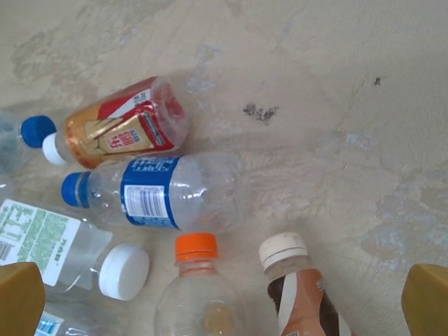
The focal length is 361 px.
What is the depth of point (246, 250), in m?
0.277
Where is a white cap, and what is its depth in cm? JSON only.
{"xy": [283, 248], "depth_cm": 23.6}
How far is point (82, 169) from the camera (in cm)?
35.5
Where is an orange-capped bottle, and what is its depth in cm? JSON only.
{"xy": [203, 317], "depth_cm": 22.2}
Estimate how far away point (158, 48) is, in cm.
39.1
